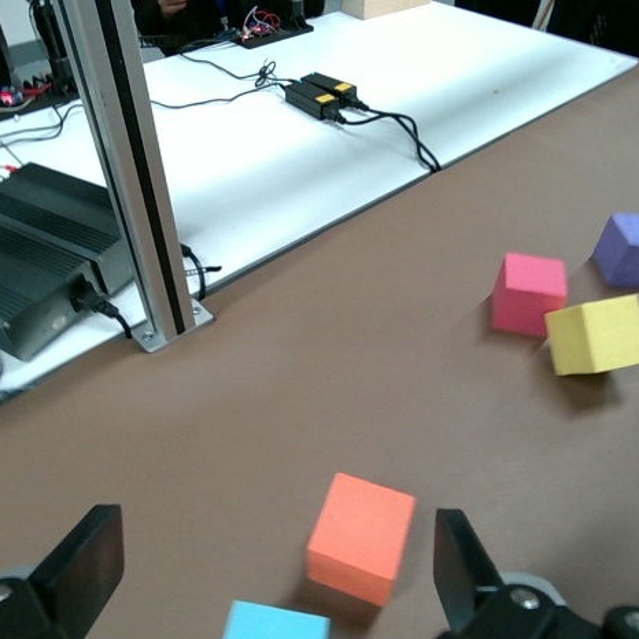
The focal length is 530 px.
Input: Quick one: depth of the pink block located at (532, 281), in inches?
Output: 21.4 inches
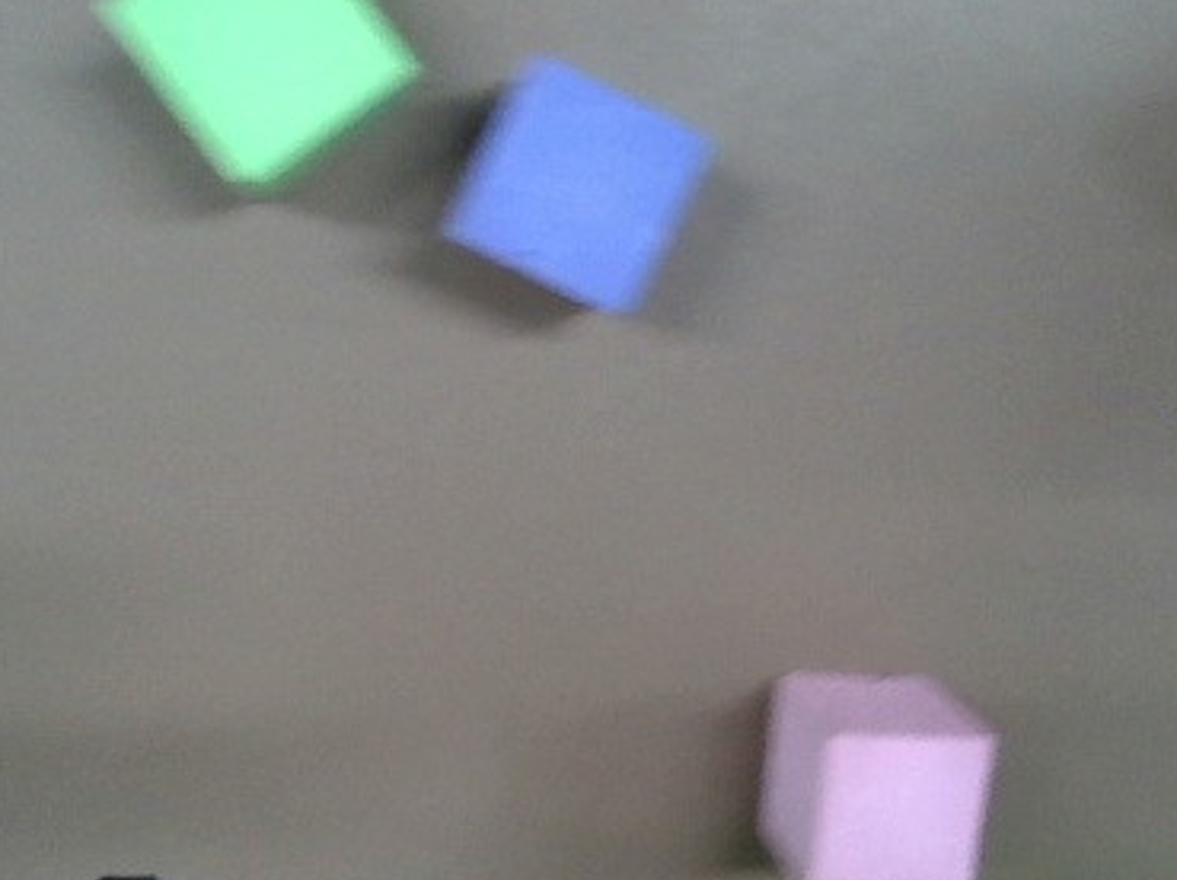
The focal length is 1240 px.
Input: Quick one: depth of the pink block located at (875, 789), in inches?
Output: 16.0 inches
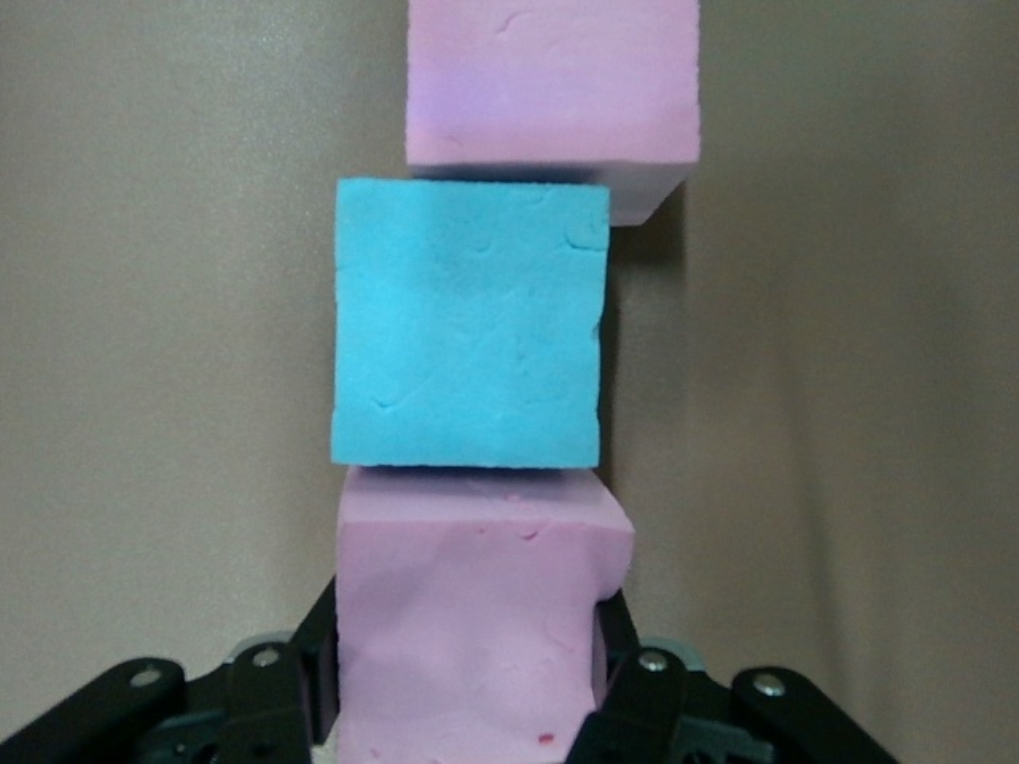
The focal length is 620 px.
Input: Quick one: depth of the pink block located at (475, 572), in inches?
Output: 5.0 inches
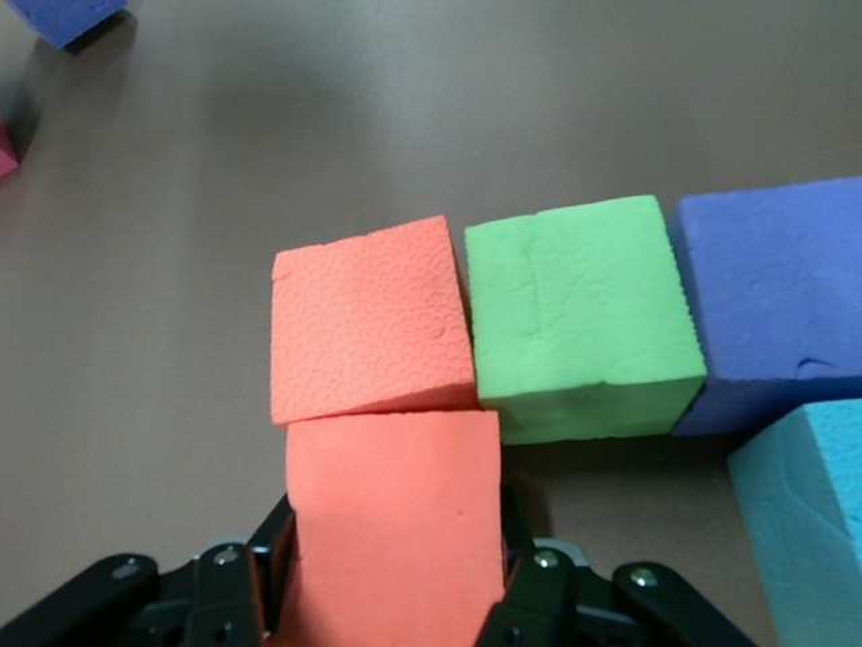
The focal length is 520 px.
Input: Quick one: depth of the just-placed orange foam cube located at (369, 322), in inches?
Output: 6.1 inches
